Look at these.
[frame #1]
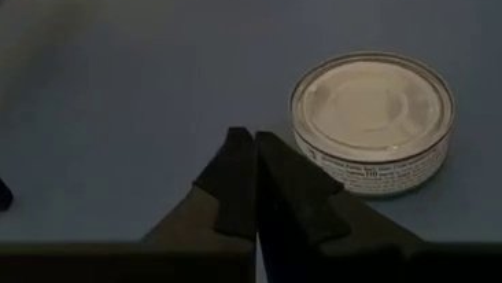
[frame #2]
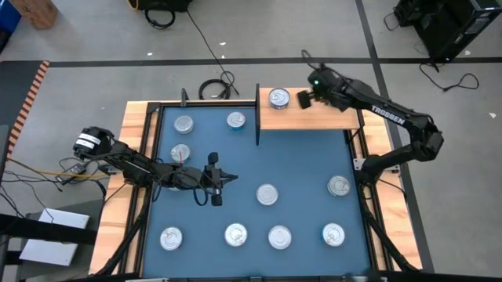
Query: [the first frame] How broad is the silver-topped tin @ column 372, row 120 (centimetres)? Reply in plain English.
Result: I'd say 7.9 centimetres.
